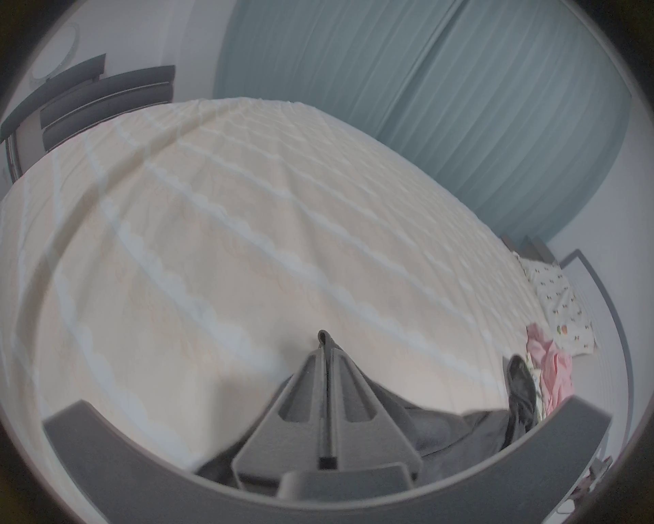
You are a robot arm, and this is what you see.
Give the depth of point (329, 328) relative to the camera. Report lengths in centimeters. ~13 centimeters
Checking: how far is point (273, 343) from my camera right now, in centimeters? ~11 centimeters
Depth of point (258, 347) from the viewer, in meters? ~0.10 meters
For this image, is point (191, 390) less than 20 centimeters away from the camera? yes
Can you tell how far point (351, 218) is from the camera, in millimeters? ~228 millimeters
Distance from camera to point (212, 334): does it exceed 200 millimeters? no
